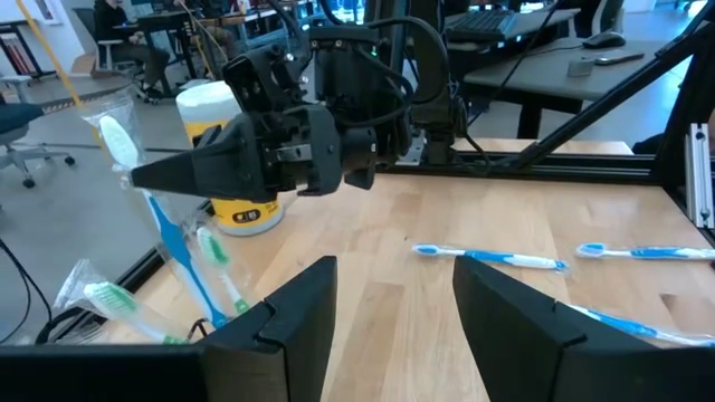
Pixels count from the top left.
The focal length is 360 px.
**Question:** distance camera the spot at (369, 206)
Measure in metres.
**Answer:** 0.602 m.

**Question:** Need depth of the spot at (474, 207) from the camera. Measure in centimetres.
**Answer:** 57.6 cm.

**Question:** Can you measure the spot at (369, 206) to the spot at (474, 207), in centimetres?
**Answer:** 16.9 cm.

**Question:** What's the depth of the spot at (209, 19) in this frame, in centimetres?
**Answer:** 421.9 cm.

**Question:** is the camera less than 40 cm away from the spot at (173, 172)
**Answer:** Yep.

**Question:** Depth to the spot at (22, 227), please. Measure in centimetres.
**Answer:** 227.7 cm.

